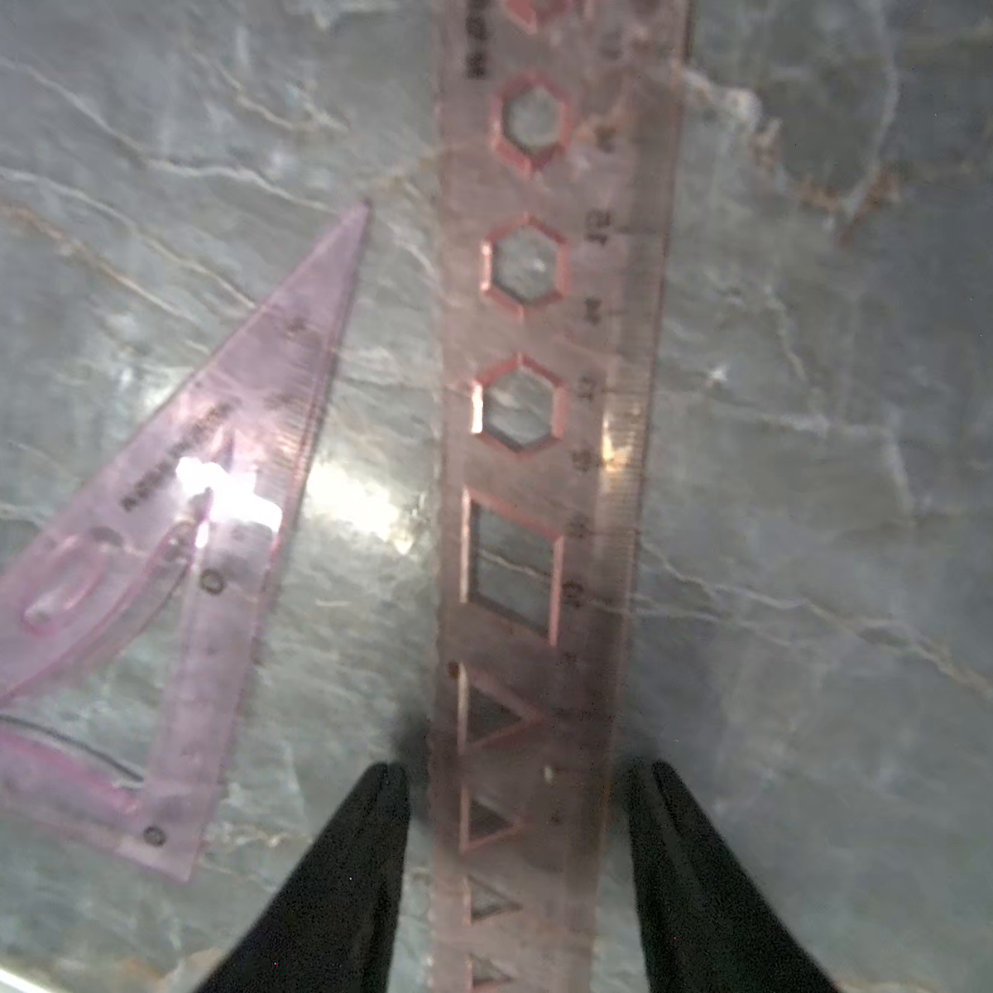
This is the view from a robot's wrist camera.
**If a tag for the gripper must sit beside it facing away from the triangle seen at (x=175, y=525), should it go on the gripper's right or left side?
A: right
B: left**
A

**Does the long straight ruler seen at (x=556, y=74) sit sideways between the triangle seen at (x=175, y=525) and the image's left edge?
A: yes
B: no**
B

